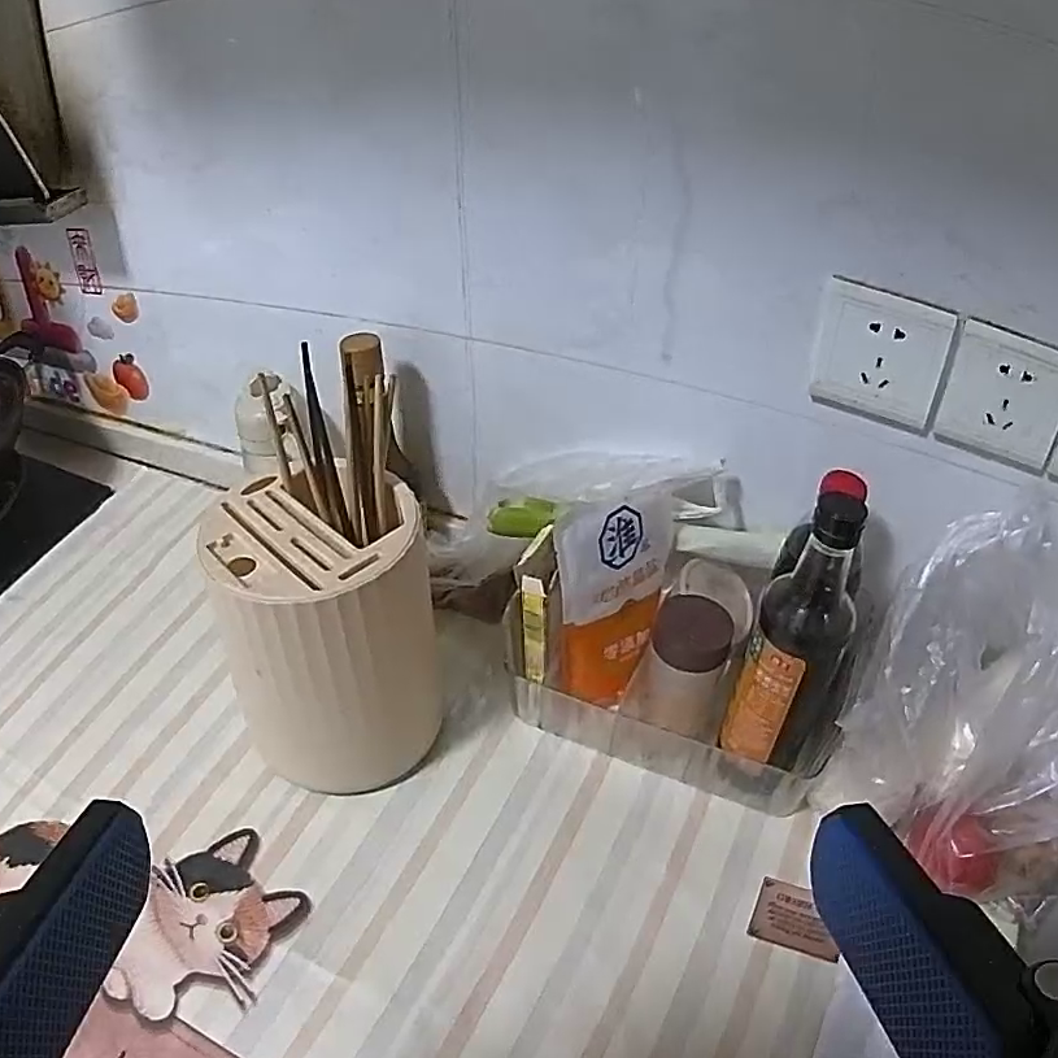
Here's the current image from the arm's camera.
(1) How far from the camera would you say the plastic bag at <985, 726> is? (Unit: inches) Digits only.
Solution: 18.1
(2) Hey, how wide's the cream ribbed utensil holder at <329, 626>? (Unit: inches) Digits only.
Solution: 5.4
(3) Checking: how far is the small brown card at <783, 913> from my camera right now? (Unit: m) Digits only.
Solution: 0.505
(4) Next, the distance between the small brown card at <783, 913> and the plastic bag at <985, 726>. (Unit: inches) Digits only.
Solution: 7.5
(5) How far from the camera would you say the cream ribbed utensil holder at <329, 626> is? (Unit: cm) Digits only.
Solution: 47.1
